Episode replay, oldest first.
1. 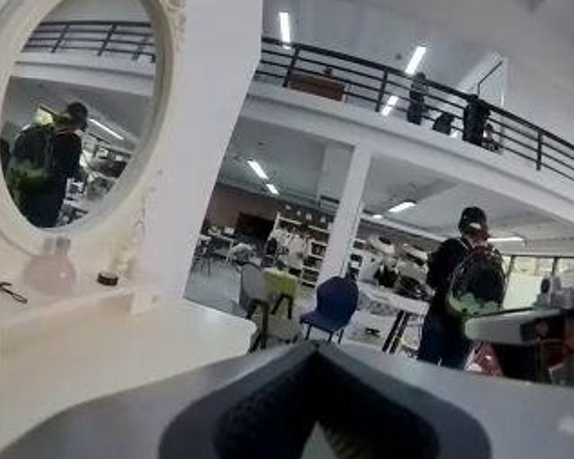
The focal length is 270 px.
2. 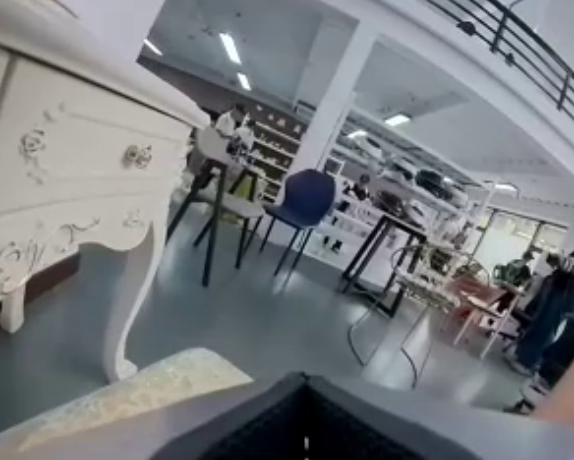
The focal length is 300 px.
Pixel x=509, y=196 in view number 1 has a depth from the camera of 3.1 m.
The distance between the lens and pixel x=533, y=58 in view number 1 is 3.3 m.
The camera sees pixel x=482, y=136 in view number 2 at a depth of 3.9 m.
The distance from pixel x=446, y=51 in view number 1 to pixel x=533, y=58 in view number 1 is 1.7 m.
